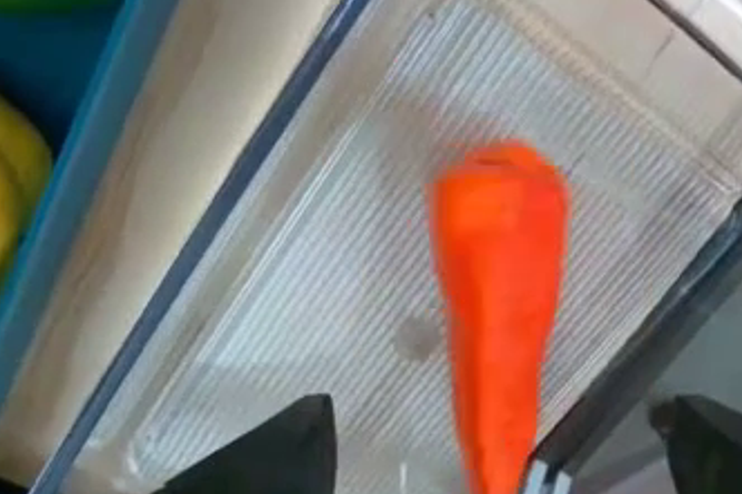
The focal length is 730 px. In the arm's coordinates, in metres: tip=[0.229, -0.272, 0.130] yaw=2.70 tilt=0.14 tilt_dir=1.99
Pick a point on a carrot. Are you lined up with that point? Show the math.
Carrot: pixel (501, 195)
Where the gripper would land: (422, 183)
Offset right in the image ~ 0.018 m
Offset up in the image ~ 0.009 m
Image right, in the arm's axes = (cos(yaw), sin(yaw)) = (cos(2.70), sin(2.70)) = (-0.904, 0.427)
Image up, in the arm's axes = (-sin(yaw), cos(yaw)) = (-0.427, -0.904)
Move = offset right * image right + offset up * image up = 0.018 * (-0.904, 0.427) + 0.009 * (-0.427, -0.904) = (-0.020, 0.000) m
Target = tip + move = (0.229, -0.272) + (-0.020, 0.000) = (0.209, -0.272) m
Distance to move = sqrt((-0.020)**2 + 0.000**2) = 0.02000 m
Lined up (within 0.02 m)? 0.02000 >= 0.02, so no
